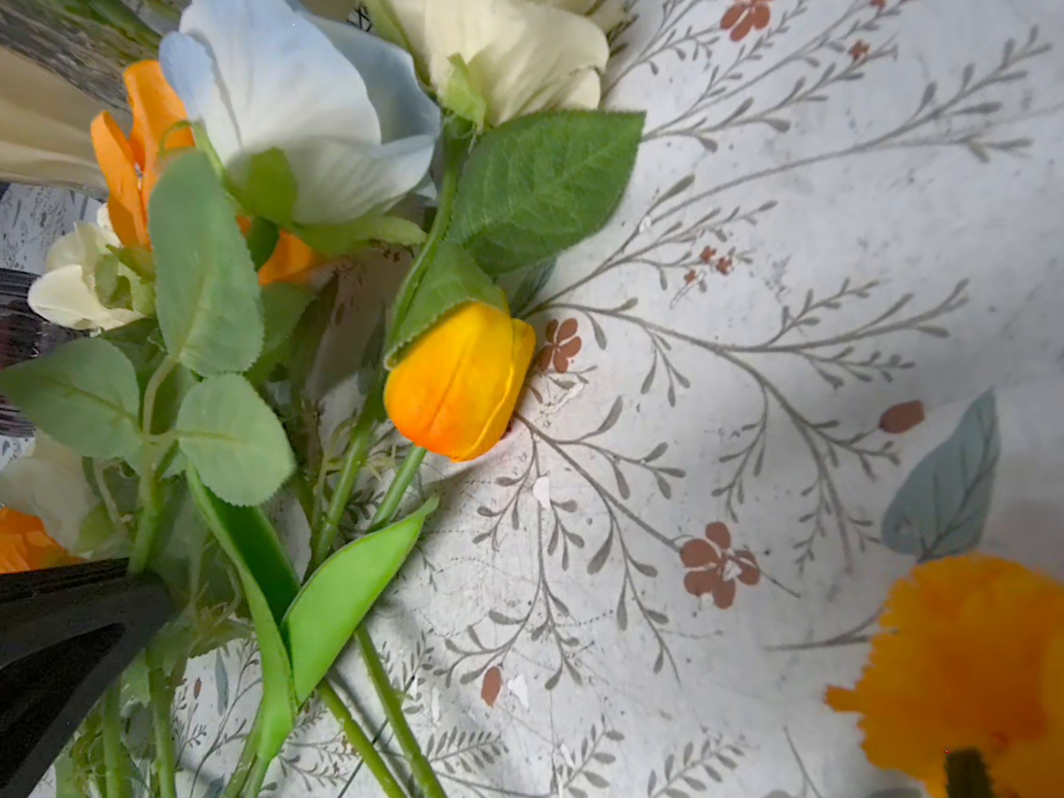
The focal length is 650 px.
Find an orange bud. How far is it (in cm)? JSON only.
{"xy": [453, 389], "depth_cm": 17.6}
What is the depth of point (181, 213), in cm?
15.5
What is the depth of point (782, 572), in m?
0.145
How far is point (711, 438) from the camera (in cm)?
15.8
